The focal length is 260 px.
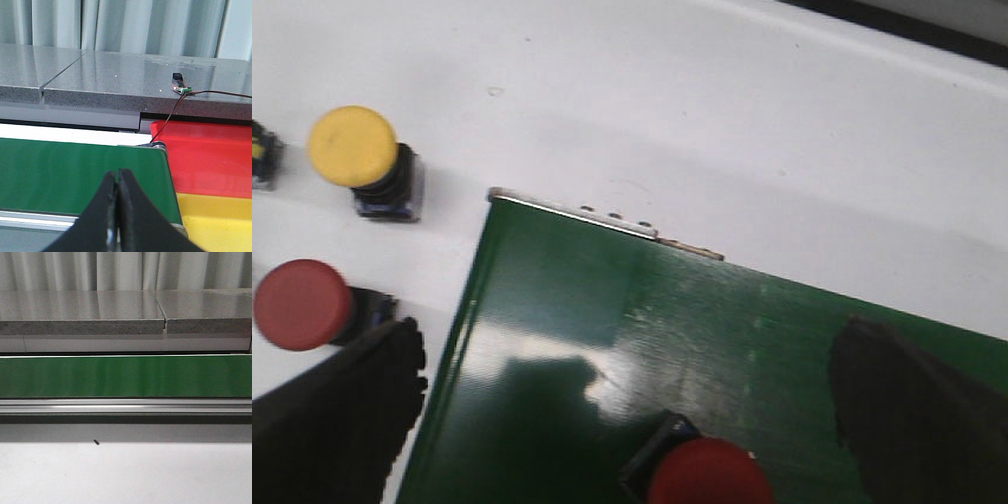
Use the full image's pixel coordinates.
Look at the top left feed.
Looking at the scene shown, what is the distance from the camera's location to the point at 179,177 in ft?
1.484

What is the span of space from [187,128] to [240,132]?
11.7cm

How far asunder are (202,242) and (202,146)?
0.873ft

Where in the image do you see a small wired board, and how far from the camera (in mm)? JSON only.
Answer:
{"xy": [181, 88], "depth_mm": 581}

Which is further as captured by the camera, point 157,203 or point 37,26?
point 37,26

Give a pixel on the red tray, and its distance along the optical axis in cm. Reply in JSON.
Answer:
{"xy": [222, 158], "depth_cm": 52.9}

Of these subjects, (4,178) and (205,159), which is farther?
(205,159)

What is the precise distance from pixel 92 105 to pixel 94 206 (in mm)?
497

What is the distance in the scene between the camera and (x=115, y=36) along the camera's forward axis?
1.161m

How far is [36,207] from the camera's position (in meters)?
0.272

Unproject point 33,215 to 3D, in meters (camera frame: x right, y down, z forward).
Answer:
(-0.095, 0.092, 0.266)

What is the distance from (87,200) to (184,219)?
153mm

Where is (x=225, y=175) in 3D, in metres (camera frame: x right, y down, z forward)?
(0.178, 0.088, 0.476)

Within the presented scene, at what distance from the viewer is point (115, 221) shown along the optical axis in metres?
0.081

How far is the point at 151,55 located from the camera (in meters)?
1.075

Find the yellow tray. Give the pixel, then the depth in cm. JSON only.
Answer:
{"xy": [233, 221], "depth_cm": 36.8}

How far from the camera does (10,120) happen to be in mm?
609

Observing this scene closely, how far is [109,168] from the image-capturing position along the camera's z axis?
34.5 cm

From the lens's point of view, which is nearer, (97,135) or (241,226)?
(241,226)

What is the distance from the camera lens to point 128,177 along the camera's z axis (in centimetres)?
10.4
